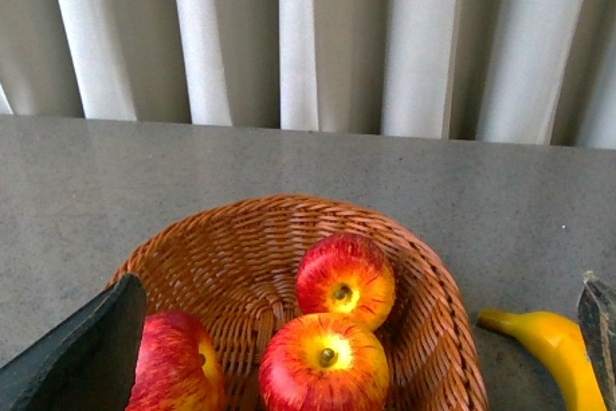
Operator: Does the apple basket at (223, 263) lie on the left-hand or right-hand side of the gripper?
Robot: Left
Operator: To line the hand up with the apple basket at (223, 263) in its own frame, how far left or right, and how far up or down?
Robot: Left: 7.5 centimetres / down: 19.9 centimetres
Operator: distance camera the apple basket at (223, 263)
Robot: 42.5 centimetres
